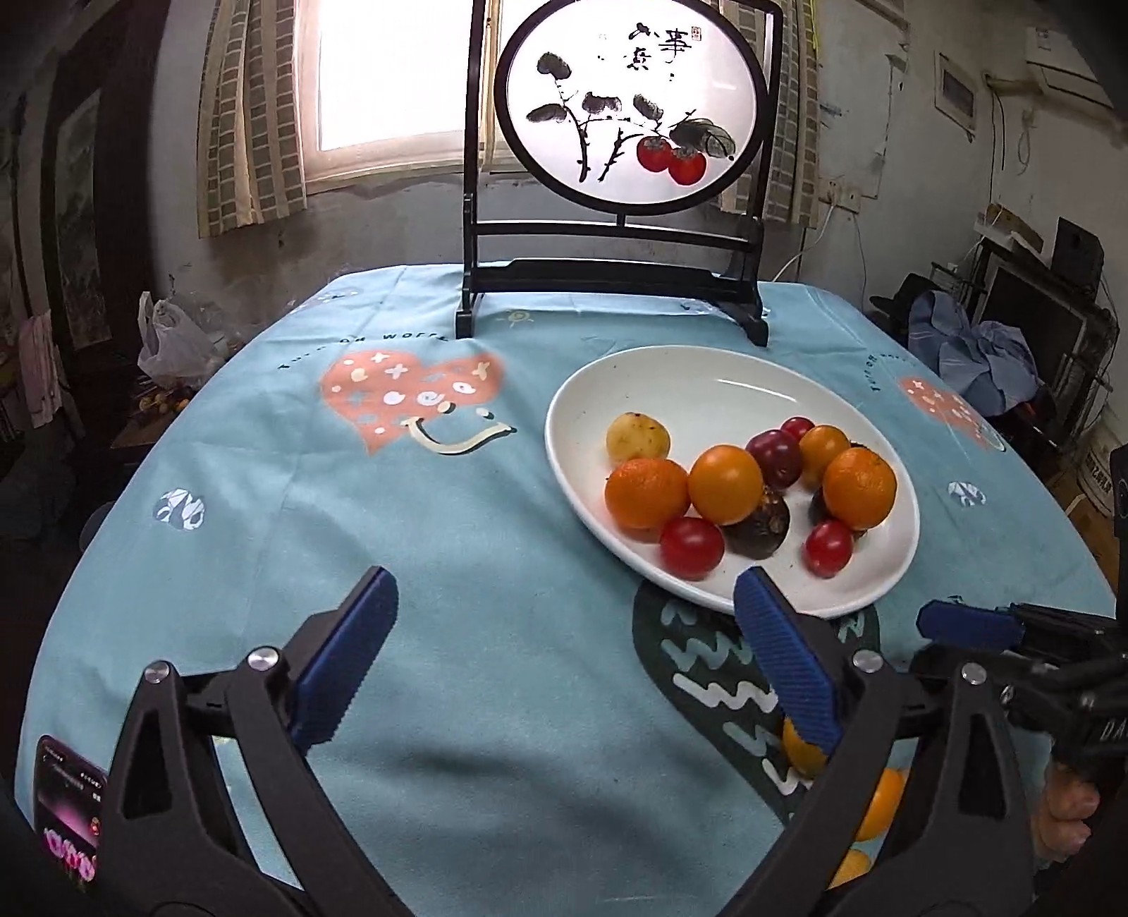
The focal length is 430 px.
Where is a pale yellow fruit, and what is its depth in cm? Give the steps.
Location: (632, 434)
Edges: (606, 442), (667, 431)
Size in pixels = √((667 - 606)² + (442 - 431)²) = 62 px
Physical size ≈ 3.7 cm
Depth = focal length × physical size / size in pixels = 430 × 3.7 / 62 = 25.7 cm
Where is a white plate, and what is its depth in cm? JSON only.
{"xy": [710, 396], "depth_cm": 33.8}
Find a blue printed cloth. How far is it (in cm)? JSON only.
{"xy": [558, 736], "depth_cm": 14.7}
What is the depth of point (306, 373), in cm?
32.8
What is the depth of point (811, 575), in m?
0.206
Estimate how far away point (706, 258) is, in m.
1.057
